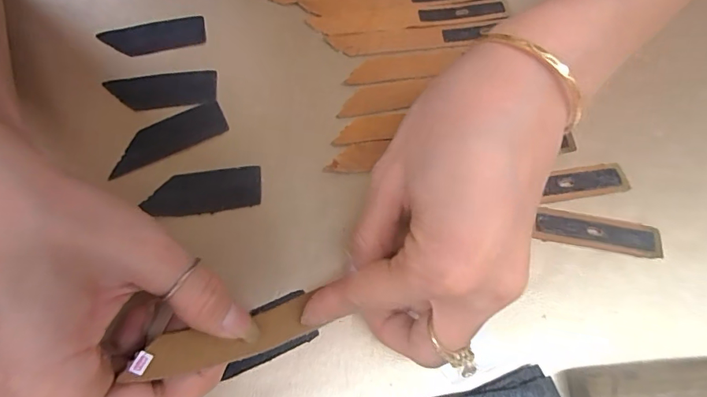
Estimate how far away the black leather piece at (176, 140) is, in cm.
25.3
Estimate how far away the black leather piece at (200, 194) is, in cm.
23.8
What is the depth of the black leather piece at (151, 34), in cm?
28.7
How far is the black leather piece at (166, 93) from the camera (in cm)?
26.7
